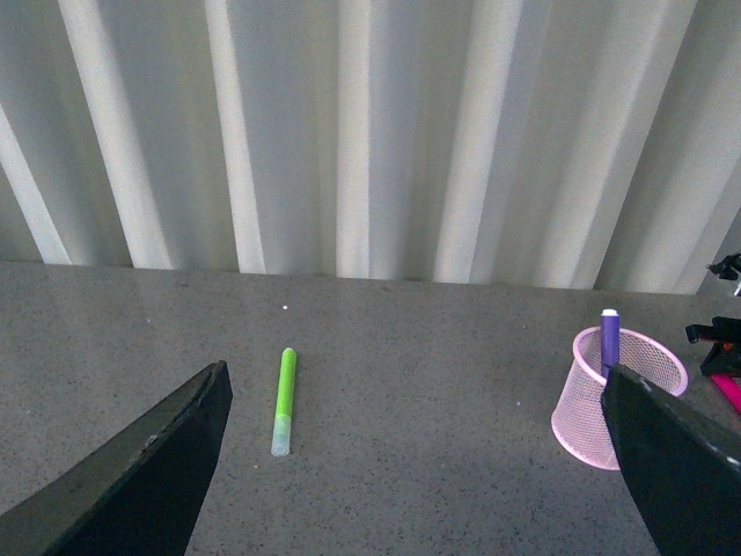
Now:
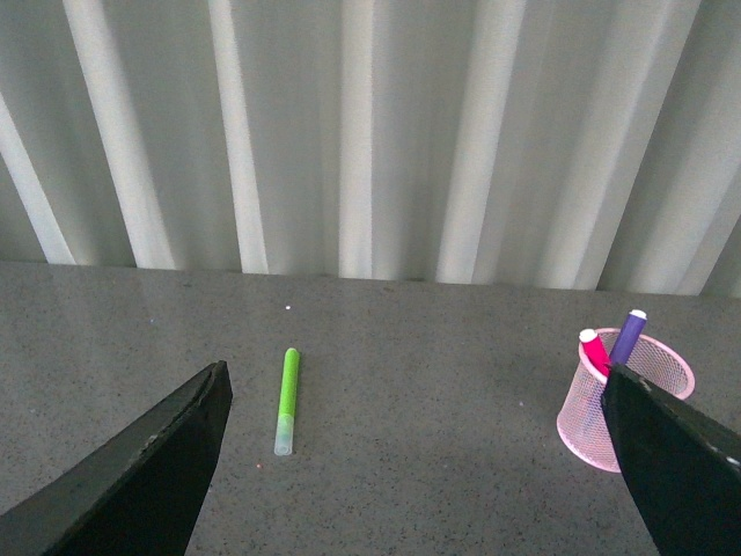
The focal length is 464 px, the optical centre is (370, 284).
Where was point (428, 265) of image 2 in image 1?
[426, 265]
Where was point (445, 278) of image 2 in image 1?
[442, 278]
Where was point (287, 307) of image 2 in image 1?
[284, 307]
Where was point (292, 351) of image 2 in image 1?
[289, 351]
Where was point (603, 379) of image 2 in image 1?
[599, 378]
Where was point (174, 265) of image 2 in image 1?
[170, 265]
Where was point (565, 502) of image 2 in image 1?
[562, 501]
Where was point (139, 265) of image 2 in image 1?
[136, 265]
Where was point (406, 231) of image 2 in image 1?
[404, 230]
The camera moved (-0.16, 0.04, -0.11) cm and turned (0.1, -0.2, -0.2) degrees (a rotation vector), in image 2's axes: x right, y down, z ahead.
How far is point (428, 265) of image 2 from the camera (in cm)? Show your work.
In image 1: (426, 265)
Lens distortion: small
Corrected for the turn = (426, 265) rotated by (-0.1, 0.2, 0.2) degrees = (428, 266)
Disparity in y = 266 - 265 = 1 px, too small to triangulate
Depth by eye ≈ 70.1 cm
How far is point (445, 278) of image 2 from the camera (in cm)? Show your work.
In image 1: (442, 278)
Lens distortion: small
Corrected for the turn = (442, 278) rotated by (-0.1, 0.2, 0.2) degrees = (444, 279)
Disparity in x = 444 - 445 = -1 px, too small to triangulate
Depth by eye ≈ 68.8 cm
